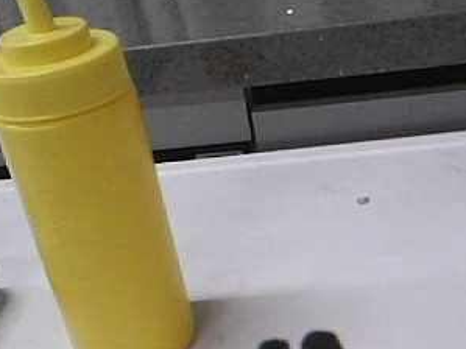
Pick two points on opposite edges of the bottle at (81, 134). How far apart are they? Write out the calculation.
True size ≈ 5.9 cm
Endpoints: (7, 159), (140, 115)
Size in the image = √((140 - 7)² + (159 - 115)²) = 140 px
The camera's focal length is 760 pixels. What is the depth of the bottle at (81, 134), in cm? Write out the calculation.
Depth = focal length · true size / size in the image = 760 · 5.9 / 140 = 32.0 cm
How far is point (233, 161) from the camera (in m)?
0.582
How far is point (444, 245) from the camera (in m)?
0.446
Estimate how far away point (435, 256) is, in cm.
43.8
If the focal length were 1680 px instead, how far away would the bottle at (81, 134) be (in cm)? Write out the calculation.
Depth = focal length · true size / size in the image = 1680 · 5.9 / 140 = 70.8 cm
